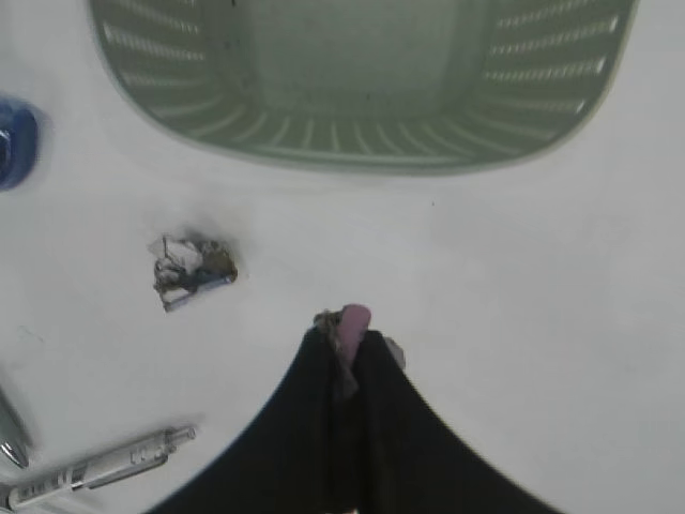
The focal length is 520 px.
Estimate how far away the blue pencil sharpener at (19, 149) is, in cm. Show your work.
Real span ≈ 3.6 cm
Opposite edges: (19, 100), (19, 183)
Span in the image = 183 - 100 = 83 px
Depth = focal length * real span / span in the image = 520 * 3.6 / 83 = 22.6 cm
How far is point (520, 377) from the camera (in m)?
0.268
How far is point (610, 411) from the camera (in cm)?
27.4
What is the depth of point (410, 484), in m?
0.064
